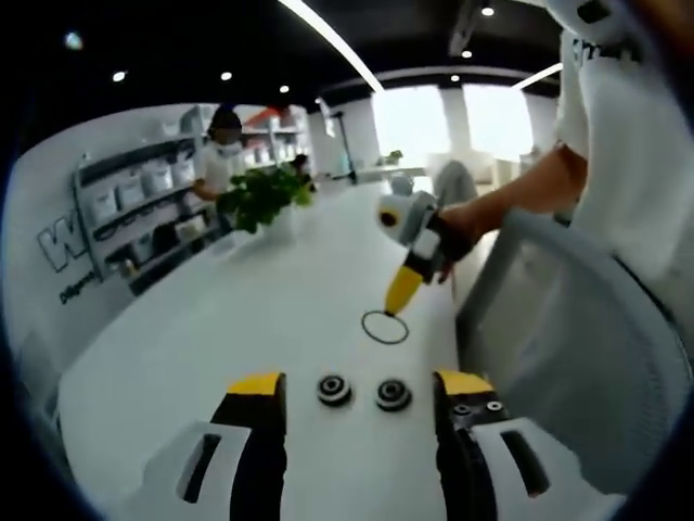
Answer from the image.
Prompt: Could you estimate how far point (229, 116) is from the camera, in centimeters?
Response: Around 121.4 centimeters.

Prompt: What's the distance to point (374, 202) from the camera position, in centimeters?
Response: It's about 117.6 centimeters away.

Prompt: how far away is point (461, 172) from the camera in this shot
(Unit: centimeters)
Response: It's roughly 91.8 centimeters from the lens.

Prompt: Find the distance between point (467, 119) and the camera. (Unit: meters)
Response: Depth: 3.922 meters.

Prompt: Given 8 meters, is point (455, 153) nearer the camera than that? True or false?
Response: true

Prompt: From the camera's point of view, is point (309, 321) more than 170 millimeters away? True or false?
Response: true

